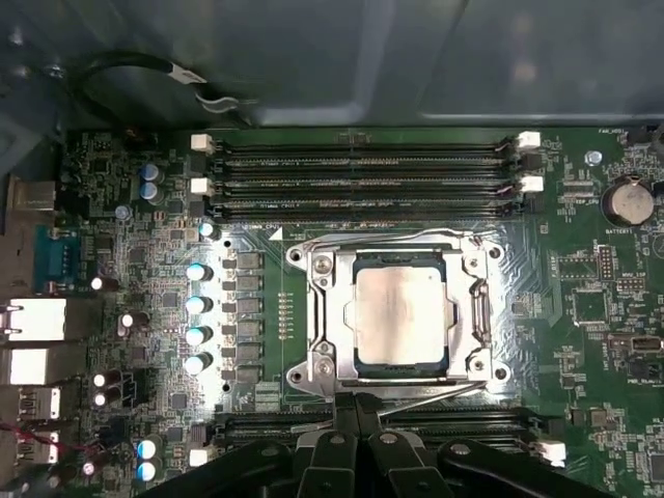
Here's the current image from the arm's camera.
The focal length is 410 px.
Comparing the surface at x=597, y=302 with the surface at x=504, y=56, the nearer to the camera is the surface at x=504, y=56.
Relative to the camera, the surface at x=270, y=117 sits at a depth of 7.8 inches.
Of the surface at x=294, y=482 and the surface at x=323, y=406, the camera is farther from the surface at x=323, y=406.
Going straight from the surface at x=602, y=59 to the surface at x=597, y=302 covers 4.2 inches.
